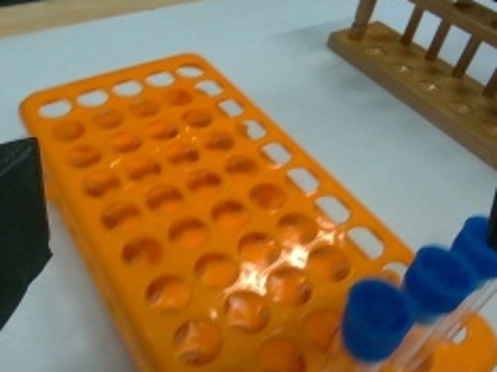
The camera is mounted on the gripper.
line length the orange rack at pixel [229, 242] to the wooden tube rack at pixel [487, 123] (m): 0.254
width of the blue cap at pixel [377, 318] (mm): 15
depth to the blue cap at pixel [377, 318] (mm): 111
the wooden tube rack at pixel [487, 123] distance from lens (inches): 13.8
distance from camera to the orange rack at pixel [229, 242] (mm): 205
